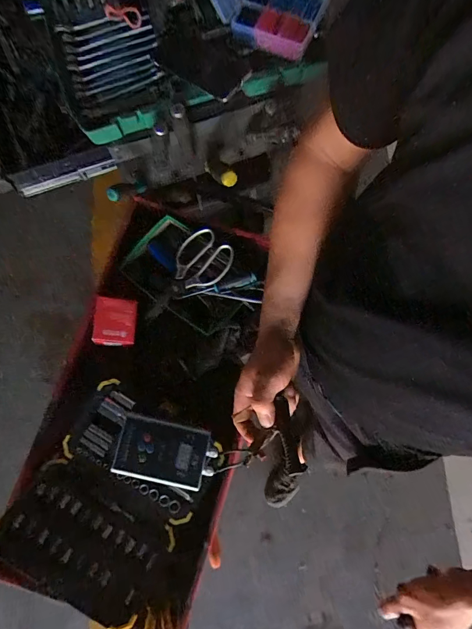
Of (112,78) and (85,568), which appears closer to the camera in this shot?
(85,568)

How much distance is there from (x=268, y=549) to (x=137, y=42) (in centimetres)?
148.4

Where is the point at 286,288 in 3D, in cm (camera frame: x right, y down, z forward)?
(6.1, -3.0, 43.5)

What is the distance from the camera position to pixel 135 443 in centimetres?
56.3

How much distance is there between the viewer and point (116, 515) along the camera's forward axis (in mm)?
581

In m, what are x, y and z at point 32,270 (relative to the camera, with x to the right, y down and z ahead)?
(-0.669, -0.142, 1.179)

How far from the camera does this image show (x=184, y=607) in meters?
0.543

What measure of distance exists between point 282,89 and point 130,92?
264mm

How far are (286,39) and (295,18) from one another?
32mm

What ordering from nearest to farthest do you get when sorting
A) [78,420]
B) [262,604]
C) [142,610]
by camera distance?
[142,610]
[78,420]
[262,604]

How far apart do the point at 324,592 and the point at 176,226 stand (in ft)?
4.362

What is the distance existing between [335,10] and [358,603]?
164.3cm

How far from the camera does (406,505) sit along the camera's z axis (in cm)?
125.2

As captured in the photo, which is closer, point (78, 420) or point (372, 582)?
point (78, 420)

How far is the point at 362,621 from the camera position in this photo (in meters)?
1.179

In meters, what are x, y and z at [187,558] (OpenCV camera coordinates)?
(-0.080, 0.403, 0.568)

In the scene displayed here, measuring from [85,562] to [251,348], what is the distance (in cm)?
43.7

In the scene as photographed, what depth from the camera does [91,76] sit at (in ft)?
2.111

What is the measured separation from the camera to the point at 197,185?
0.734 meters

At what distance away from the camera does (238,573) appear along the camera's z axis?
3.984ft

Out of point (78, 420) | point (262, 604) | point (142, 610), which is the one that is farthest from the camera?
point (262, 604)

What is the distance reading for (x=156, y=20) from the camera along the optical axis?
0.669 metres

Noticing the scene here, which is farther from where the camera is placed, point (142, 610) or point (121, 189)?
point (121, 189)
